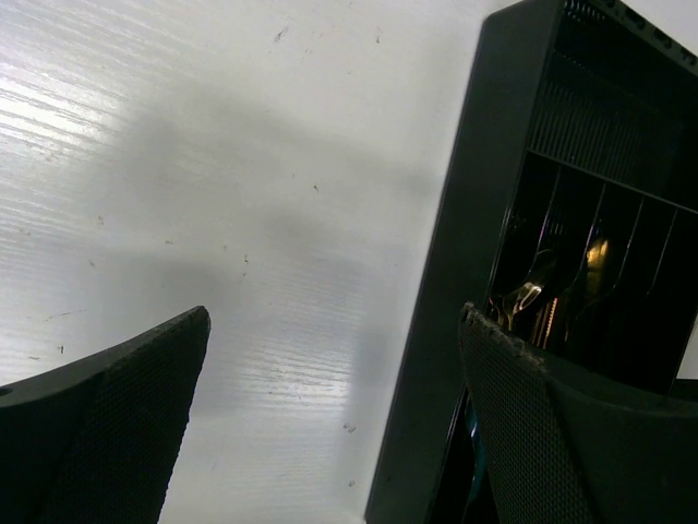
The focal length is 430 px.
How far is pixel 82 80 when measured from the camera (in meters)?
0.162

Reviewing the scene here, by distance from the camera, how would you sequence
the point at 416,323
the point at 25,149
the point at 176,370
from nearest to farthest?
the point at 176,370 → the point at 25,149 → the point at 416,323

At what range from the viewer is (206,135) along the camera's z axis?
18.5 centimetres

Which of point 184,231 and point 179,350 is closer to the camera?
point 179,350

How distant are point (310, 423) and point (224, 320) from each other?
0.265 feet

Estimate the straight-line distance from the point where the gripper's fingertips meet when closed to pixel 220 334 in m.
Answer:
0.082

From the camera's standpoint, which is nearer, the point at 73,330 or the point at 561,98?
the point at 73,330

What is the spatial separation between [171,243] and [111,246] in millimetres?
24

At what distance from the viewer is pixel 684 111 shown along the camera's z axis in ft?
0.992

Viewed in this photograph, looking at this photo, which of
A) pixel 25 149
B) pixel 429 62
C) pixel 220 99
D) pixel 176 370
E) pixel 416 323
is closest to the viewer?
pixel 176 370

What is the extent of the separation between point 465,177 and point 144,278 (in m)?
0.167

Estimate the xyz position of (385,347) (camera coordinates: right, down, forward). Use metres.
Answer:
(0.021, 0.048, 0.252)

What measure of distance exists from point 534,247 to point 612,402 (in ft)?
0.609

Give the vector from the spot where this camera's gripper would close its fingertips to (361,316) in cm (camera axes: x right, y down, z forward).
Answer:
(1.3, 1.1, 9.1)

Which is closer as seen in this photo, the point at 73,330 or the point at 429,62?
the point at 73,330

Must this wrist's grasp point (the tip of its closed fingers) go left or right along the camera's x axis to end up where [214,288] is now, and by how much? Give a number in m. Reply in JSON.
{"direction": "left", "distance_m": 0.057}

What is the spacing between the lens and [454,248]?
0.231 m

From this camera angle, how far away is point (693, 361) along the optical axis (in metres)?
0.429

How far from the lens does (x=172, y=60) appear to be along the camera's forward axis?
173 mm

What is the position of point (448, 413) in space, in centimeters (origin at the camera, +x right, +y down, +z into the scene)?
(5.1, 7.5, 21.9)

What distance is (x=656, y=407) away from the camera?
0.064m

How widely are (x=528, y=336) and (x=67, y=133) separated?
283mm

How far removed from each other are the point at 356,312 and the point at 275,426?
75mm

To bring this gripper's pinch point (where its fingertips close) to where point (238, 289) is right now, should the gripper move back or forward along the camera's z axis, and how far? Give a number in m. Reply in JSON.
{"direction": "forward", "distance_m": 0.057}

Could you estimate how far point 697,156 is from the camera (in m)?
0.319

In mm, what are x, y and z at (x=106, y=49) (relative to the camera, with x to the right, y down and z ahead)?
(-93, -83, 163)

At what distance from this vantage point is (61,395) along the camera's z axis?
0.075 m
